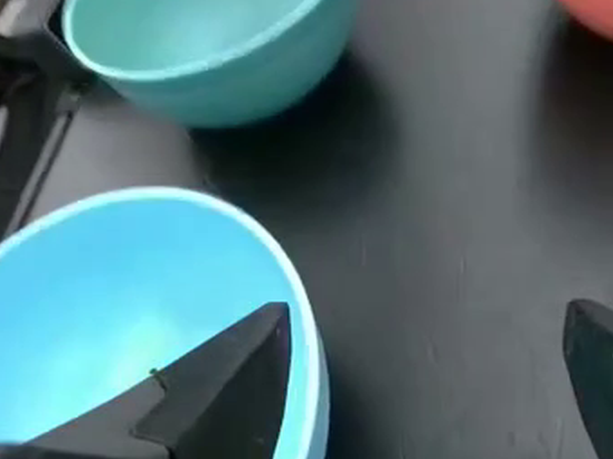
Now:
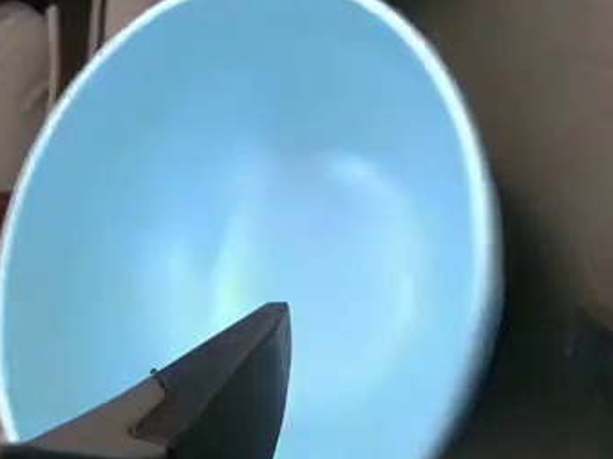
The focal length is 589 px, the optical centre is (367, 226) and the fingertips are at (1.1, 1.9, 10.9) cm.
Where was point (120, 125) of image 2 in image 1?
[48, 270]
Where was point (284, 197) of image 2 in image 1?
[151, 353]
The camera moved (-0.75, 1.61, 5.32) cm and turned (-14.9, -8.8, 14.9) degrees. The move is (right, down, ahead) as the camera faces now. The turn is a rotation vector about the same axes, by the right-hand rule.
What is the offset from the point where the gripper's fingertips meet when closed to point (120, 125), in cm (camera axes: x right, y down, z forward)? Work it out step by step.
Same point in image 1: (48, 270)
Lens distortion: small
Without the rotation = (48, 270) rotated by (14.9, 8.8, -14.9) degrees = (158, 184)
Parallax in y = 184 - 125 = 59 px
Pixels from centre = 184 - 226 = -42 px
Depth = (focal length × move down - pixels from centre × move ahead) / parallax = (589 × 1.61 - (-42) × 5.32) / 59 = (948.29 - (-223.44)) / 59 = 1171.73 / 59 = 19.9 cm
Right of the camera = (x - centre x) × depth / focal length = (120 - 367) × 19.9 / 589 = -8.3 cm
Down from the camera = (y - centre y) × depth / focal length = (125 - 226) × 19.9 / 589 = -3.4 cm
Offset = (right, down, depth) - fingertips = (-8.3, -3.4, 19.9) - (1.1, 1.9, 10.9) = (-9.4, -5.3, 9.0) cm
Would the fingertips close on that exact spot? no
